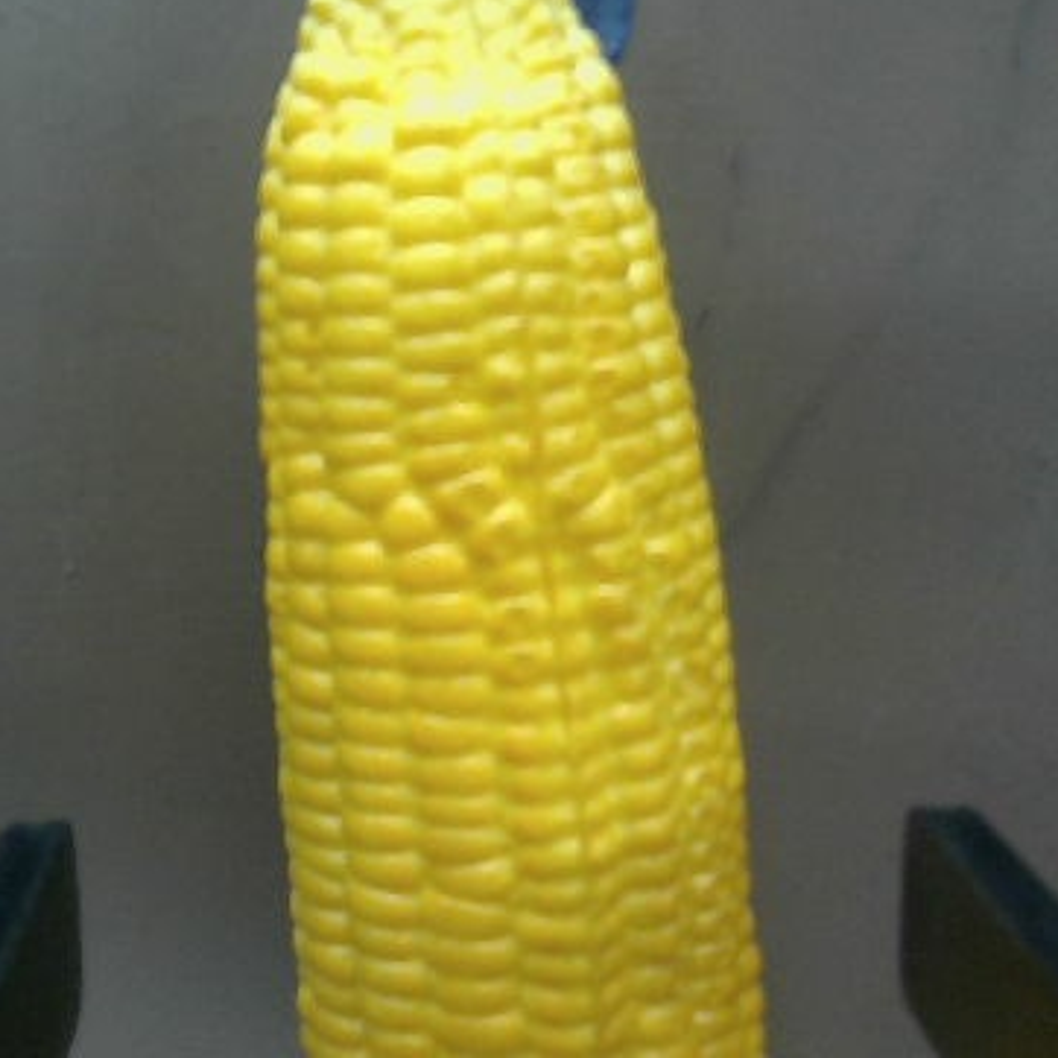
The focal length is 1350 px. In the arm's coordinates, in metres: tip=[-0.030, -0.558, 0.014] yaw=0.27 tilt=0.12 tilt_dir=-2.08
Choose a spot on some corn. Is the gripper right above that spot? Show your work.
Corn: pixel (504, 679)
Spot straight below the gripper: (477, 846)
Error right in the image ~ 0.003 m
Error up in the image ~ 0.034 m
Image right, in the arm's axes = (cos(yaw), sin(yaw)) = (cos(0.27), sin(0.27)) = (0.964, 0.267)
Image up, in the arm's axes = (-sin(yaw), cos(yaw)) = (-0.267, 0.964)
Move = error right * image right + error up * image up = 0.003 * (0.964, 0.267) + 0.034 * (-0.267, 0.964) = (-0.006, 0.034) m
Goal = tip + move = (-0.030, -0.558) + (-0.006, 0.034) = (-0.036, -0.524) m
Distance to move = sqrt((-0.006)**2 + 0.034**2) = 0.035 m
Lined up (within 0.02 m)? 0.035 >= 0.02, so no
